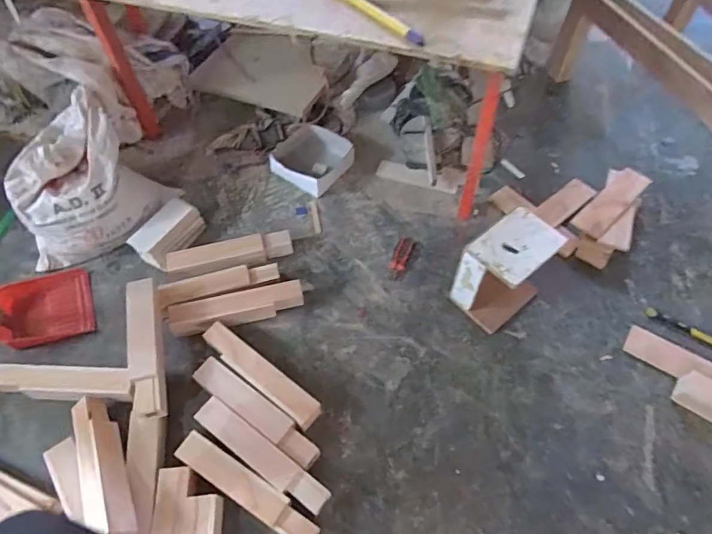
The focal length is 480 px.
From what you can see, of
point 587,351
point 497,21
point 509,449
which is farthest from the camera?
point 587,351

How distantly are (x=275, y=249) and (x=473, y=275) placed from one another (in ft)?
2.403

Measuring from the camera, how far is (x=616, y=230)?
5.523ft

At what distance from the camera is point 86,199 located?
64.82 inches

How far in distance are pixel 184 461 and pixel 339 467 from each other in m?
0.435

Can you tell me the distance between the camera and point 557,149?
206.9 cm

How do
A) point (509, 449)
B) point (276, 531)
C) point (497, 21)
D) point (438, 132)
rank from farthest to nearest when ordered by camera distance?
point (438, 132)
point (509, 449)
point (276, 531)
point (497, 21)

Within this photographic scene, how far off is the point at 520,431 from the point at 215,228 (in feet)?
4.352

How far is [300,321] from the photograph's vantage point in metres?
1.631

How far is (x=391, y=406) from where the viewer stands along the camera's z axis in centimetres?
147.2

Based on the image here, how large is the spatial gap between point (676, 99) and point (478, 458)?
5.749 ft

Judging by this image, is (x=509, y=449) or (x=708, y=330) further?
(x=708, y=330)

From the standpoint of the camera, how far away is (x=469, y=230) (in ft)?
5.924

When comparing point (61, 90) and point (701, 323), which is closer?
point (701, 323)

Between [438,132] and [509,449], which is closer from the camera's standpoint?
[509,449]

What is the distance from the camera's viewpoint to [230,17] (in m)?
1.158

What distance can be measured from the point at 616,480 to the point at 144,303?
1.501 metres

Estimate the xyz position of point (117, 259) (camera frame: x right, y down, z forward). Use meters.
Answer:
(-0.887, -0.027, 1.772)

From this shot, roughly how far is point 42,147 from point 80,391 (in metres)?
0.843

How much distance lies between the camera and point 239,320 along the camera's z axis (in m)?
1.603

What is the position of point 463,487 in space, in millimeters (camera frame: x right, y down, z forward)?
(301, 619, 1353)

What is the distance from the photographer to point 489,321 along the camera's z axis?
1.604 m

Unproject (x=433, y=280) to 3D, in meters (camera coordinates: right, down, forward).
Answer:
(0.276, 0.049, 1.717)
